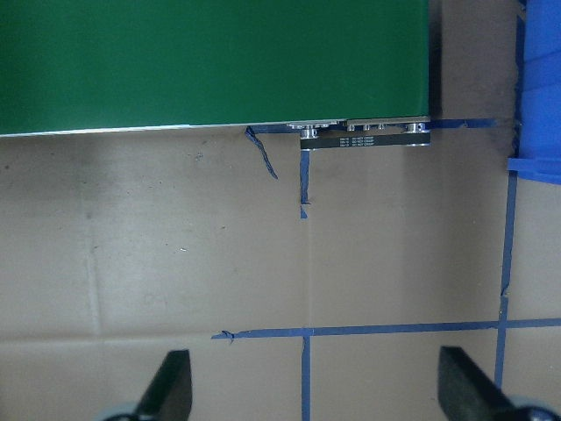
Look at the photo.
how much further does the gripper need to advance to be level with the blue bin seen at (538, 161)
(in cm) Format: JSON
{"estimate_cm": 25.8}
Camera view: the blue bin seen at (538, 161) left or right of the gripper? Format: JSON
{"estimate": "right"}
